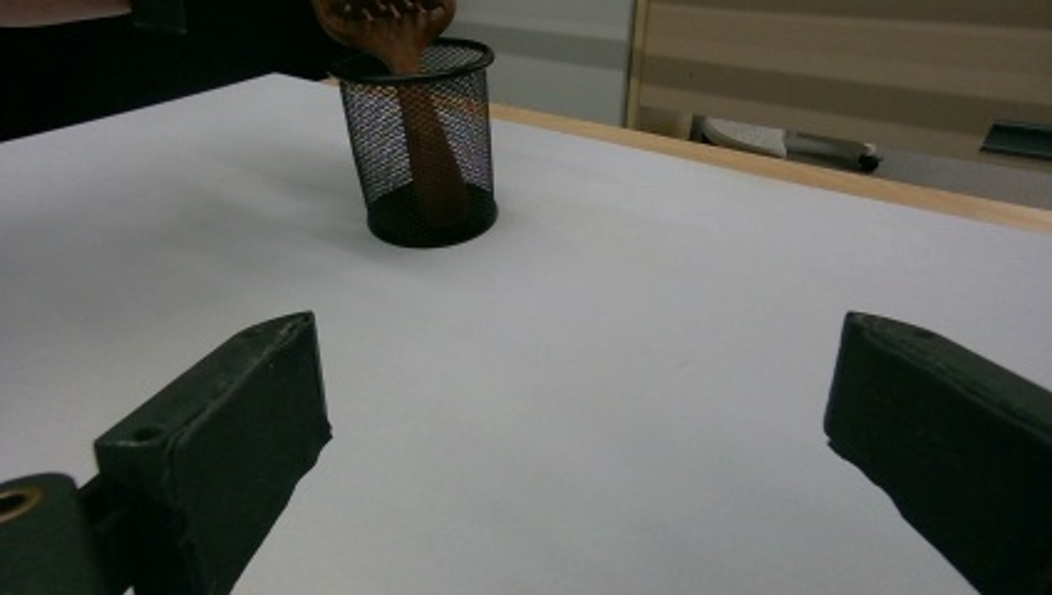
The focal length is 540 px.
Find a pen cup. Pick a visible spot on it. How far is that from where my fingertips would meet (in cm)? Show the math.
Where the fingertips would meet: pixel (567, 338), depth ≈ 11.2 cm
Pen cup: pixel (418, 115), depth ≈ 27.6 cm
Ahead = object depth − fingertip depth = 27.6 − 11.2 = 16.4 cm
Right of the fingertips ≈ -6.3 cm
Down from the fingertips ≈ -10.3 cm
Straight-line distance = √(ahead² + right² + down²) = √(16.4² + (-6.3)² + (-10.3)²) = 20.4 cm
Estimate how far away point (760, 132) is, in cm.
185.8
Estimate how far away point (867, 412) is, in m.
0.09
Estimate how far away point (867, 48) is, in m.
1.15
